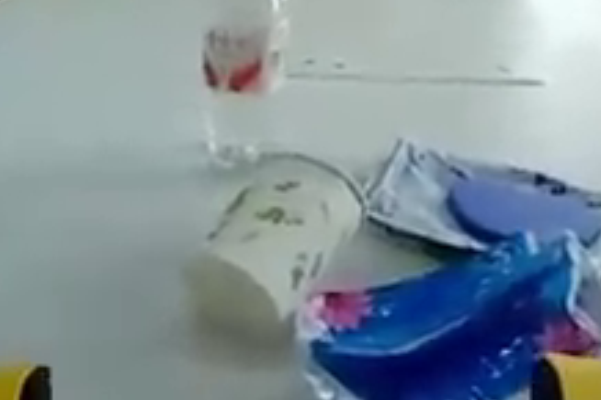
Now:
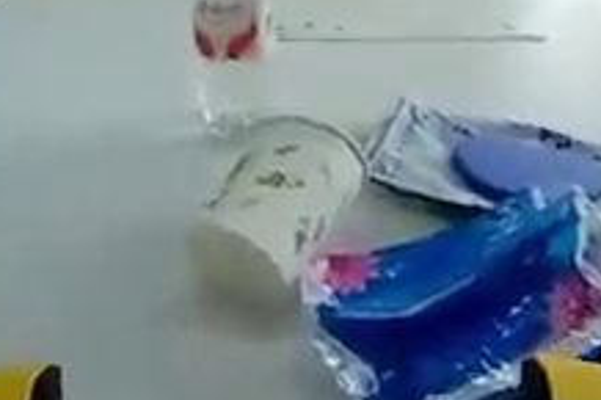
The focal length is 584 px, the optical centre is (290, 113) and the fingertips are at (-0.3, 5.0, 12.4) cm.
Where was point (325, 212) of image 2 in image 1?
[323, 249]
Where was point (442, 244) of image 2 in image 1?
[435, 284]
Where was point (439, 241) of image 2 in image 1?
[432, 281]
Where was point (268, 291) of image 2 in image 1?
[263, 324]
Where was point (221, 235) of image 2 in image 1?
[220, 268]
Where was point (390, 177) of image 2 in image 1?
[386, 217]
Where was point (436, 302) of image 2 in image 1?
[429, 340]
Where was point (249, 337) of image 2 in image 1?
[243, 369]
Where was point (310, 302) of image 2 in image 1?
[304, 337]
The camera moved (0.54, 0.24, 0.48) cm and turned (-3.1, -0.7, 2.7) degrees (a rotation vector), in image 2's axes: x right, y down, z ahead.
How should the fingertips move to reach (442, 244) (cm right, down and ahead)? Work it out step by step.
In image 1: (435, 284)
Lens distortion: small
Without the rotation = (435, 284) rotated by (3.1, 0.7, -2.7) degrees = (448, 244)
Shift in x = 448 - 442 = 6 px, too small to triangulate
Depth by eye ~ 28.3 cm
Right of the camera ~ 7.7 cm
Down from the camera ~ 6.6 cm
Offset = (right, down, depth) - fingertips = (7.7, 6.6, 28.3) - (-0.3, 5.0, 12.4) = (8.0, 1.6, 15.9) cm
Between the fingers? no
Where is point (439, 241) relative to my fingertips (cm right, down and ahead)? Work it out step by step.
In image 1: (432, 281)
Lens distortion: small
Without the rotation = (432, 281) rotated by (3.1, 0.7, -2.7) degrees = (445, 241)
Shift in x = 445 - 439 = 6 px, too small to triangulate
Depth by eye ~ 28.6 cm
Right of the camera ~ 7.6 cm
Down from the camera ~ 6.5 cm
Offset = (right, down, depth) - fingertips = (7.6, 6.5, 28.6) - (-0.3, 5.0, 12.4) = (7.9, 1.5, 16.2) cm
Between the fingers? no
